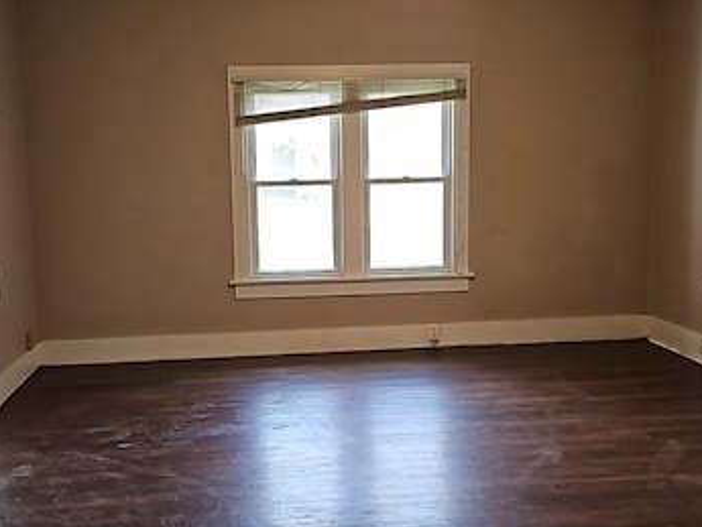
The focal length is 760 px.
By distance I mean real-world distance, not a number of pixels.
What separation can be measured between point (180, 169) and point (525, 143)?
96.7 inches

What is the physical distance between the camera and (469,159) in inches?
214

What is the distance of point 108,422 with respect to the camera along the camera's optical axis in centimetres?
415

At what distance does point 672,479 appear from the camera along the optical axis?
3405 millimetres

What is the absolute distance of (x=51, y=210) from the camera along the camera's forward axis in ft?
16.8

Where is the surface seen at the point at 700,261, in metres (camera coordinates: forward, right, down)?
(5.14, 2.31, -0.02)

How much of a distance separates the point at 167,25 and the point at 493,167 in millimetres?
2462

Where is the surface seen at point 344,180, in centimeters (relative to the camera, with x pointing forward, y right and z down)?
(537, -5, -59)

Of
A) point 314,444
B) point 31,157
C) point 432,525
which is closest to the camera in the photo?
point 432,525

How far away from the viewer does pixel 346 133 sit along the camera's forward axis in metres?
5.33

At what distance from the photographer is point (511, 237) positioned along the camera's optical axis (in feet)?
18.3

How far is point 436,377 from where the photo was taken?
4.89 metres

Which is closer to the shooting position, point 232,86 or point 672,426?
point 672,426

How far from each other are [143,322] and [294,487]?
238 centimetres

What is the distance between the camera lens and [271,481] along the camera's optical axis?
341cm

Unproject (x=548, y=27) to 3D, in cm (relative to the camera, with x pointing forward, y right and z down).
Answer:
(539, 139, -167)

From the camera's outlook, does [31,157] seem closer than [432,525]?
No

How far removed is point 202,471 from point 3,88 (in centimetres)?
275

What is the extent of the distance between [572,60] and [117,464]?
4056 mm

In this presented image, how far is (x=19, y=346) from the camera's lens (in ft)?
15.8

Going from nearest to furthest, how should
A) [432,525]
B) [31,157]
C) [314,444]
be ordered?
[432,525] < [314,444] < [31,157]

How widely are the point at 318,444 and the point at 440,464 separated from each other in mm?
629

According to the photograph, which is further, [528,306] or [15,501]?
[528,306]
